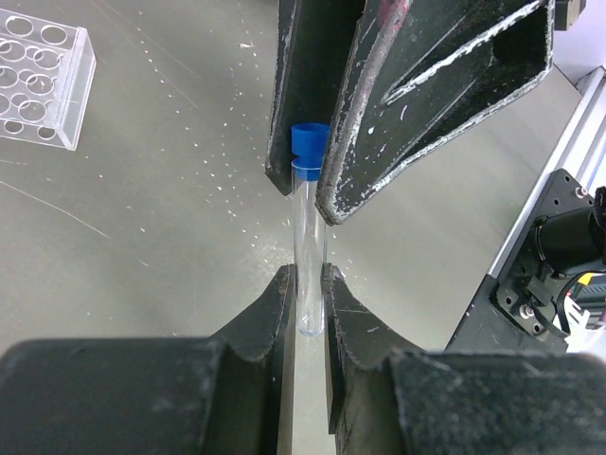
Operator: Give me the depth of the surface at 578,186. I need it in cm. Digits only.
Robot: 42.6
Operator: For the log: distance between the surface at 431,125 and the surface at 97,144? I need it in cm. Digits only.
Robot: 24.4
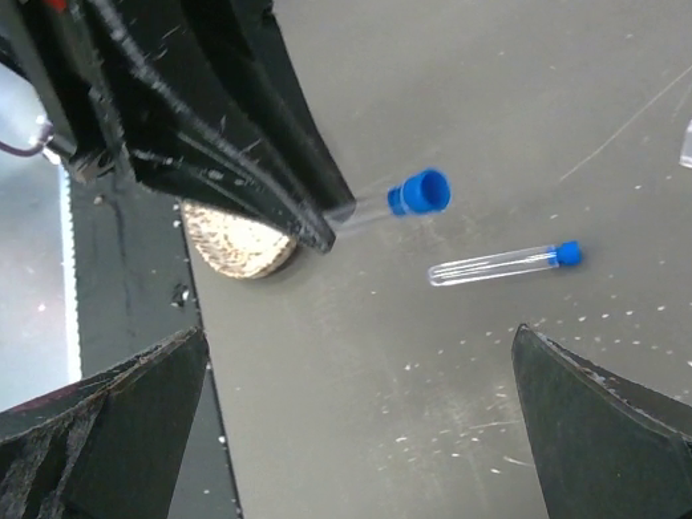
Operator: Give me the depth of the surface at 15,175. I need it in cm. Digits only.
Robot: 57.5
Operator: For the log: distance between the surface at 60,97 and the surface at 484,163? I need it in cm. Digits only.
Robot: 24.6
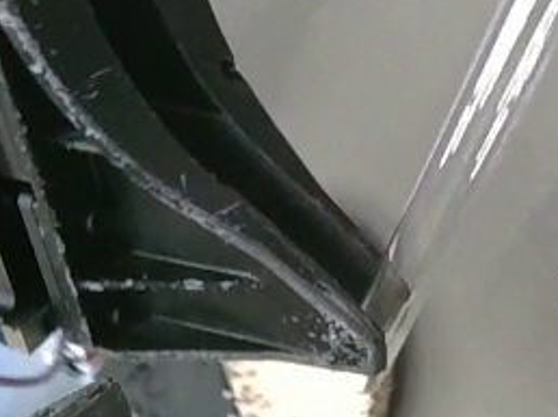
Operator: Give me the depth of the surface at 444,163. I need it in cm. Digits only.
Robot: 18.3
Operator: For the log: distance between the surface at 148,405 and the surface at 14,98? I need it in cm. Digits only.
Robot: 37.8
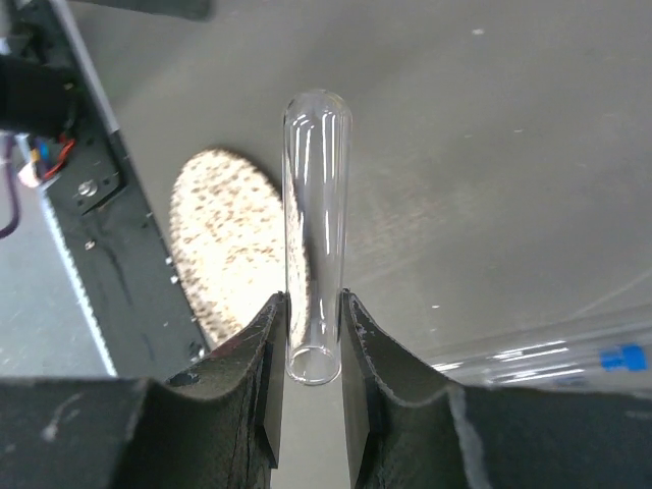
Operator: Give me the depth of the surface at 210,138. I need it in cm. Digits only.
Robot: 31.6
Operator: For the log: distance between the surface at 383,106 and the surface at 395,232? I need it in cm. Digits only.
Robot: 8.3
